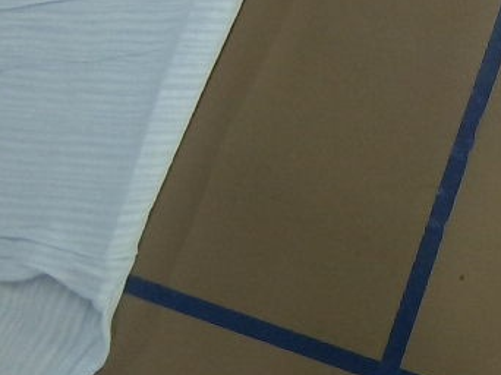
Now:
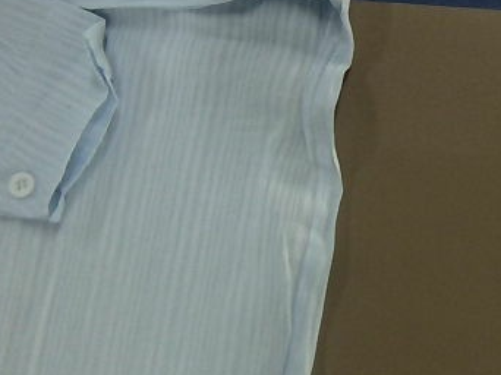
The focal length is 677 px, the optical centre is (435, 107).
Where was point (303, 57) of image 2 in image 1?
[60, 347]
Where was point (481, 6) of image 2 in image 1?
[245, 335]
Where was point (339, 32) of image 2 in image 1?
[99, 332]
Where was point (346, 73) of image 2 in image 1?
[95, 374]
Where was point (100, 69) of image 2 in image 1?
out of view
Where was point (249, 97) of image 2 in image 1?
[0, 373]
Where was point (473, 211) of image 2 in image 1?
out of view
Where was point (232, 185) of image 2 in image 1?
out of view
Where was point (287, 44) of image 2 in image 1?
[50, 329]
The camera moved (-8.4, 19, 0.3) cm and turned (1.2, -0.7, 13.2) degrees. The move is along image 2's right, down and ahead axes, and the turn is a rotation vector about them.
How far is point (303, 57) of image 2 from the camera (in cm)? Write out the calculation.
Match in image 1: (60, 347)
Lens distortion: small
Corrected for the turn = (60, 347) rotated by (-1.2, 0.7, -13.2) degrees = (134, 440)
Shift in y = 440 − 57 = 383 px
Pixels from centre = 440 − 107 = 333 px
Depth = (focal length × move down − pixels from centre × move ahead) / shift = (677 × 19 − 333 × 0.3) / 383 = (12863 − 99.9) / 383 = 12763.1 / 383 = 33.3 cm
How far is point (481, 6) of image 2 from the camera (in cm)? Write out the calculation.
Match in image 1: (245, 335)
Lens distortion: small
Corrected for the turn = (245, 335) rotated by (-1.2, 0.7, -13.2) degrees = (311, 387)
Shift in y = 387 − 6 = 381 px
Pixels from centre = 387 − 107 = 280 px
Depth = (focal length × move down − pixels from centre × move ahead) / shift = (677 × 19 − 280 × 0.3) / 381 = (12863 − 84) / 381 = 12779 / 381 = 33.5 cm
